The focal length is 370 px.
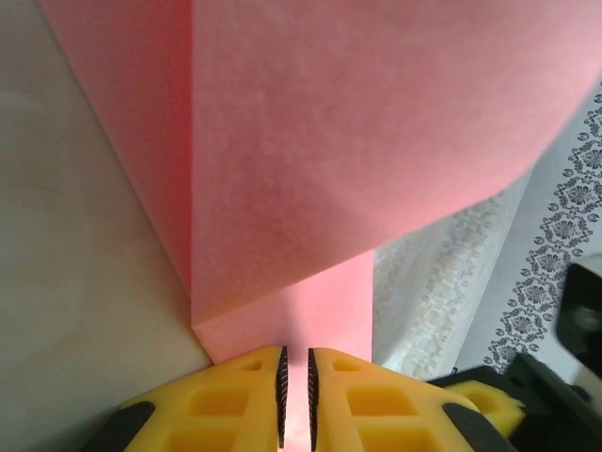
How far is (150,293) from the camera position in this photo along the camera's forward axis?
0.200 feet

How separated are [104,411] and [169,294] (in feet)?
0.073

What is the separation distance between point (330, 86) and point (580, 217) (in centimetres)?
70.3

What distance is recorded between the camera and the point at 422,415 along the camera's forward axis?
0.199 feet

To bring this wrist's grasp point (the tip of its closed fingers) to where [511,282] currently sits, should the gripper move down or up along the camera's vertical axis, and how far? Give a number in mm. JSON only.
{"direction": "down", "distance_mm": 59}

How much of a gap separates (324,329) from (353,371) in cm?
2.4

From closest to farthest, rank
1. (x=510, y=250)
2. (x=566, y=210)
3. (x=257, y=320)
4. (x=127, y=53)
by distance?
(x=127, y=53)
(x=257, y=320)
(x=566, y=210)
(x=510, y=250)

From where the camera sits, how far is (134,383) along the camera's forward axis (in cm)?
6.5

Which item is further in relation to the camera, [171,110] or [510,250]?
[510,250]

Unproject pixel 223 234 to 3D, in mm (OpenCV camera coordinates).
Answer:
(-12, 1, 62)

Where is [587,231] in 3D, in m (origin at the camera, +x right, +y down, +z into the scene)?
(0.467, 0.003, 0.584)

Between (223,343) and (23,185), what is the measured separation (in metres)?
0.049

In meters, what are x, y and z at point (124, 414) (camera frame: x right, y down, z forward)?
(-0.028, 0.031, 0.060)

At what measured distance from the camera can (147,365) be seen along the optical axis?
66 millimetres

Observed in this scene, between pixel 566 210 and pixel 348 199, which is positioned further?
pixel 566 210

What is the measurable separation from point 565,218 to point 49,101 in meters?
0.731

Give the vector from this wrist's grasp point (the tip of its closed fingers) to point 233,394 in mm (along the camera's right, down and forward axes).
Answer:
(-13, -3, -23)

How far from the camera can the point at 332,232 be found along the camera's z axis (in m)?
0.064

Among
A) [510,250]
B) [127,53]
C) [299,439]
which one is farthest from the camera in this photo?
[510,250]

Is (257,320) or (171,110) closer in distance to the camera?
(171,110)

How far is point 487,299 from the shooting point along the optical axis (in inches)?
26.31

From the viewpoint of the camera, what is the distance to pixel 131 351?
62 mm

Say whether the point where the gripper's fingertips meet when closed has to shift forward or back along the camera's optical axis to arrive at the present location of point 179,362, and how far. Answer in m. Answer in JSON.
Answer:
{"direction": "back", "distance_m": 0.021}

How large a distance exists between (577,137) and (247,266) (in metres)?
0.714

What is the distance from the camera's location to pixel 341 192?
0.198 ft

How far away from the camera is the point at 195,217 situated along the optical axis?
59 mm

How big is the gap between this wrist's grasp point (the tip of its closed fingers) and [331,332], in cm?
1.5
